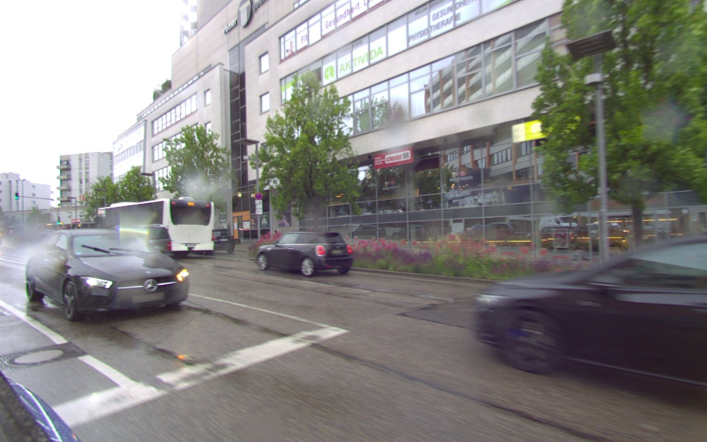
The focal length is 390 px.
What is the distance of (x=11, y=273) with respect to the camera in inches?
511

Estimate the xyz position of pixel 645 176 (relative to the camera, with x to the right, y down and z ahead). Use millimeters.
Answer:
(7828, -1149, 10437)

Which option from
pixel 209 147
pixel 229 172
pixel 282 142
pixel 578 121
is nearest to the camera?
pixel 578 121

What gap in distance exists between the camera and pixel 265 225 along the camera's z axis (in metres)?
37.7

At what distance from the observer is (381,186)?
1278 inches

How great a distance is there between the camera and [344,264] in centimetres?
1164

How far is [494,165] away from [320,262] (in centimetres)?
1415

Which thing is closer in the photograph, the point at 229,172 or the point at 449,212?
the point at 449,212

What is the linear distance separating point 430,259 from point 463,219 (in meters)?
12.1

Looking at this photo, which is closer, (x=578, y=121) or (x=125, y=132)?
(x=578, y=121)

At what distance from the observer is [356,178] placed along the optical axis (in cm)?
2490

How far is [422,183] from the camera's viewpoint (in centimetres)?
3299

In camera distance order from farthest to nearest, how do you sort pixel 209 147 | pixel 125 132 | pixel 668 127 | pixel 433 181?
1. pixel 125 132
2. pixel 209 147
3. pixel 433 181
4. pixel 668 127

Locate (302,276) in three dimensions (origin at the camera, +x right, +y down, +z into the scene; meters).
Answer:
(-1.58, 1.67, 12.01)

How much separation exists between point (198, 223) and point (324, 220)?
13549mm

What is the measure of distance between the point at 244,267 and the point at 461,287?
786 centimetres

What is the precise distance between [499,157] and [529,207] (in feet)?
10.9

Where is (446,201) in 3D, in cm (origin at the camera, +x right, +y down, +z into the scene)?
(571, -112, 2385)

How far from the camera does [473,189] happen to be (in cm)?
2230

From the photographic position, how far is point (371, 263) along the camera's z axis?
540 inches

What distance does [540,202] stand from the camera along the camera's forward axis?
19.7 m

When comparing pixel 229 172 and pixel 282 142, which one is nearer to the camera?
pixel 282 142

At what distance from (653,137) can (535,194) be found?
10.6 m
